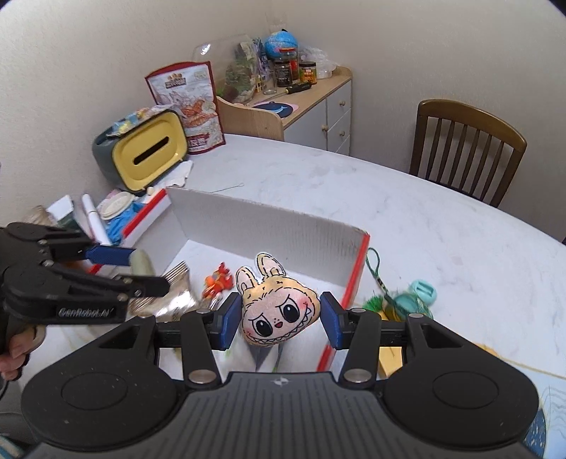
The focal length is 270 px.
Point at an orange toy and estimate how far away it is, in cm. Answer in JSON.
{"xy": [217, 279], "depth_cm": 34.6}
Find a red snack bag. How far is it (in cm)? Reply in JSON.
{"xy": [188, 106], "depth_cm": 52.8}
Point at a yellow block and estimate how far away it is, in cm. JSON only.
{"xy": [389, 360], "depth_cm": 23.5}
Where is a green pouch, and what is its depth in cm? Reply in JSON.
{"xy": [410, 305], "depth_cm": 24.0}
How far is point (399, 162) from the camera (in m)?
1.117
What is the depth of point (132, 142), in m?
0.453
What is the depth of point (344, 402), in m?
0.047
